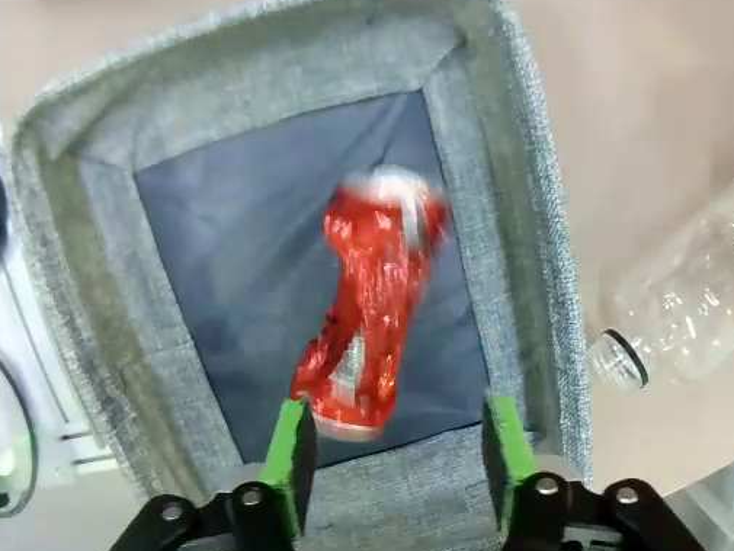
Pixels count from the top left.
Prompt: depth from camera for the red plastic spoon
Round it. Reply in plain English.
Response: I can't answer that: there isn't a red plastic spoon in the photo.

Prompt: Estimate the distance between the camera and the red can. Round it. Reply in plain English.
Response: In this image, the depth of the red can is roughly 9 inches.

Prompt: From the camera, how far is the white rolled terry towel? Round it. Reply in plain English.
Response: The camera can't see the white rolled terry towel from here.

